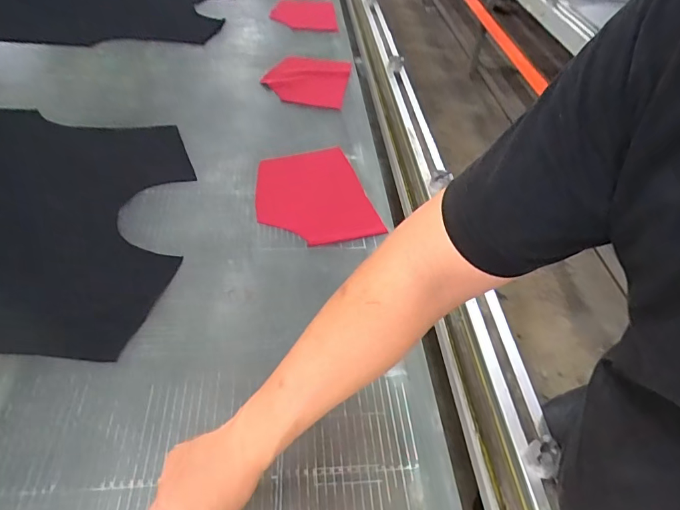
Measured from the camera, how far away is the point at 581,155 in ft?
0.840

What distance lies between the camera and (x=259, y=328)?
63.1cm

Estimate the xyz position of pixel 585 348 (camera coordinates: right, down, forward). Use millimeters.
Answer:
(916, 348, 1688)

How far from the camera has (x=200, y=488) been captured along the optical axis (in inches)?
15.41

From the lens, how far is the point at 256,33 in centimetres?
133.3

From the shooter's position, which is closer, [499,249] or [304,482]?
[499,249]

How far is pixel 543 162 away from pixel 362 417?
0.400m

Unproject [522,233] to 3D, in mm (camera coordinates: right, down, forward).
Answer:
(120, -14, 299)

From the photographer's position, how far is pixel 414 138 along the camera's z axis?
98.0 centimetres

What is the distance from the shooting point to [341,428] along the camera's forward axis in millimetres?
551

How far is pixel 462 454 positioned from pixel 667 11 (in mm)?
1379

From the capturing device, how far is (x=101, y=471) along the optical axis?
0.499 meters

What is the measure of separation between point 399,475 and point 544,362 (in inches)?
53.57

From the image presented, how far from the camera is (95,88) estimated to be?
3.542 ft

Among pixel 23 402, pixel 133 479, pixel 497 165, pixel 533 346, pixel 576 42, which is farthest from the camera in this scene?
pixel 576 42

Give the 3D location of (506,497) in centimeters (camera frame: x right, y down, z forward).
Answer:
(18.9, 27.5, 51.2)

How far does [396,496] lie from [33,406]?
0.445 m

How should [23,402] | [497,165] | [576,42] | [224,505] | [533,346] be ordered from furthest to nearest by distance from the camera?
[576,42] > [533,346] > [23,402] > [224,505] > [497,165]

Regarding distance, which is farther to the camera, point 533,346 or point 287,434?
point 533,346

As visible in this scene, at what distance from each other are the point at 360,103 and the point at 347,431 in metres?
0.809

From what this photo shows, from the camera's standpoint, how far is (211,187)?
84.9 centimetres

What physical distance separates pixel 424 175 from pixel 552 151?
60.9 centimetres

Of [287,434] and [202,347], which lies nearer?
[287,434]
